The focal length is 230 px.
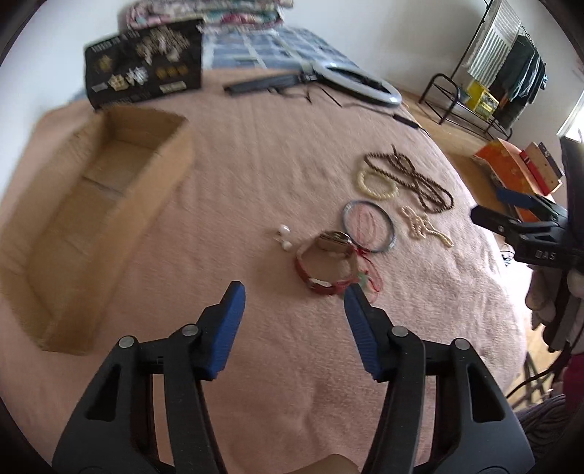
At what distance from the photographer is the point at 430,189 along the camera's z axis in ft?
1.04

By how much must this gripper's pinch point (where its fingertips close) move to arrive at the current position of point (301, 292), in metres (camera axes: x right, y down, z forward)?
(0.008, 0.021, 0.065)

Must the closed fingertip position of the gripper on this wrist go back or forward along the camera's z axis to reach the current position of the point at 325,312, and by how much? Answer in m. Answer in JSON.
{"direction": "forward", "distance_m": 0.060}

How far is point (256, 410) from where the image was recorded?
13.6 cm

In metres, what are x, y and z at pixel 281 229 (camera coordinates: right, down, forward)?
(-0.011, -0.001, 0.217)

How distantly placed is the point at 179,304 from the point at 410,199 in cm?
31.1

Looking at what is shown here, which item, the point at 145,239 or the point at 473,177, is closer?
the point at 145,239

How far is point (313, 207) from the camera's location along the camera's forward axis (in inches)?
9.68

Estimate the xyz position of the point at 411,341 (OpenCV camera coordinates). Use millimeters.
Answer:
(42, 39, 64)

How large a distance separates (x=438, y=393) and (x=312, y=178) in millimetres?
251

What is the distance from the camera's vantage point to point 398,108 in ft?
1.56

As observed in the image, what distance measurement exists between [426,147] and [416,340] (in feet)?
1.51

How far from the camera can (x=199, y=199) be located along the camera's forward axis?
0.22 m

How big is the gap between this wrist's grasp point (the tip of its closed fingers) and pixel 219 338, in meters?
0.06

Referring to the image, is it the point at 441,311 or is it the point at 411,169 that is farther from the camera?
the point at 411,169

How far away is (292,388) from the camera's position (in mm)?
152

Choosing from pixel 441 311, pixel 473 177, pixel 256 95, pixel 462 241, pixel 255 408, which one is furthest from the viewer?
pixel 473 177

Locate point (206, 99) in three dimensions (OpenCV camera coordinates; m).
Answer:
(-0.152, -0.230, 0.327)

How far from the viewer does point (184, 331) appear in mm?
71

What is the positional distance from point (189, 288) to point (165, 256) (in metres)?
0.04

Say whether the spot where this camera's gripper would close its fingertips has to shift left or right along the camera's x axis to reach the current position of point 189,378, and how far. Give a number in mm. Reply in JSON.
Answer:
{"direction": "left", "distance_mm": 30}

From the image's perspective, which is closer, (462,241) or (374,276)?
(374,276)

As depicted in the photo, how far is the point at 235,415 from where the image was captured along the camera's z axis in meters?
0.13

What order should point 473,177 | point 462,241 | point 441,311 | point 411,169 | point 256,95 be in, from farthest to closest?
point 473,177 > point 256,95 > point 411,169 > point 462,241 > point 441,311

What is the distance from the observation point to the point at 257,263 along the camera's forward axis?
0.20 m

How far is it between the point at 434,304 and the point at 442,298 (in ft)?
0.06

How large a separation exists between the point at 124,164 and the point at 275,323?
25.7 cm
